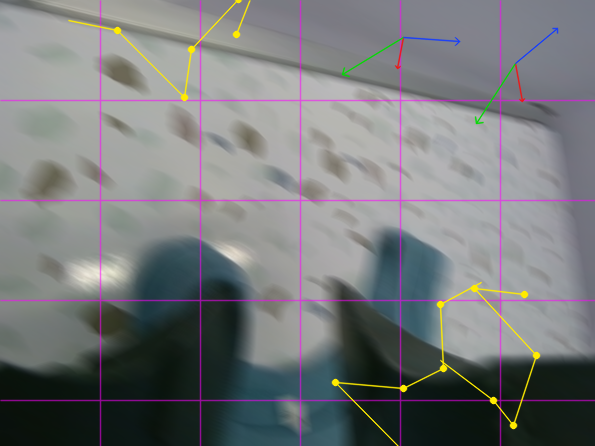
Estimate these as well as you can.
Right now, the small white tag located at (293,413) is 11.9 cm from the gripper tips.
